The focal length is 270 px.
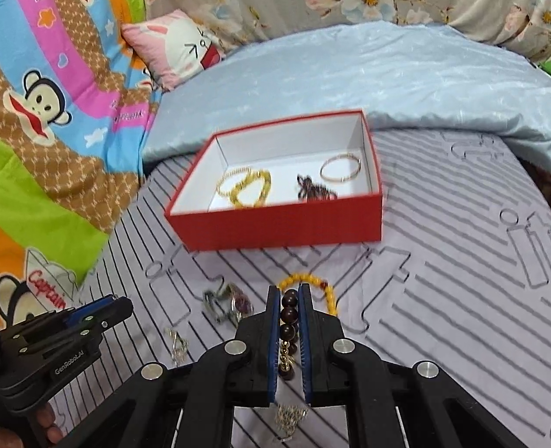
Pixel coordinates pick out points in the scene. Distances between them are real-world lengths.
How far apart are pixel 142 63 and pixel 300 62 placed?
1.928ft

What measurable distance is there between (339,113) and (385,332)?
28.3cm

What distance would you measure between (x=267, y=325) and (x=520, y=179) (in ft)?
1.28

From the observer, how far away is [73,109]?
0.49 m

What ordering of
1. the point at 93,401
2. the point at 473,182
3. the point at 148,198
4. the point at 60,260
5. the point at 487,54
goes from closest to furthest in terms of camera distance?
the point at 93,401 → the point at 473,182 → the point at 60,260 → the point at 148,198 → the point at 487,54

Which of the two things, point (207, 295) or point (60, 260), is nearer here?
point (207, 295)

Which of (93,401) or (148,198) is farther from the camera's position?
(148,198)

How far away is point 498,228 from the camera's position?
220 mm

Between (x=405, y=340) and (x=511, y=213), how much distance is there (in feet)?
0.67

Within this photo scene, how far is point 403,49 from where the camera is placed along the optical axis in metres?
0.64

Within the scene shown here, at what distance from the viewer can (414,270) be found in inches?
8.98

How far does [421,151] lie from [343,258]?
0.21 metres

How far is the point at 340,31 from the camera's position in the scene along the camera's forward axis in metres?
0.84

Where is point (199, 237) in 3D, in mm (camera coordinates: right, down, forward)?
(-86, 15, 298)

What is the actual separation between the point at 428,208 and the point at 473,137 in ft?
0.67

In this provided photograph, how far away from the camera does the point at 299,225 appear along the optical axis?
25.8 centimetres

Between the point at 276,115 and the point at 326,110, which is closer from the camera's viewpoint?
the point at 326,110

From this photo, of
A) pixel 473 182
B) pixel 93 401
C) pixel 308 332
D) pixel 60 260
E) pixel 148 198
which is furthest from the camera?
pixel 148 198

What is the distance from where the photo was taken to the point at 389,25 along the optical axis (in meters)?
0.80

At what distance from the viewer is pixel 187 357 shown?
231 millimetres

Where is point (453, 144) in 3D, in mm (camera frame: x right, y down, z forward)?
(267, -123, 333)

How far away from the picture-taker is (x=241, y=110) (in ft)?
1.67

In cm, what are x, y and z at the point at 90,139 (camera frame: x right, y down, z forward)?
(-43.1, -19.5, 49.9)
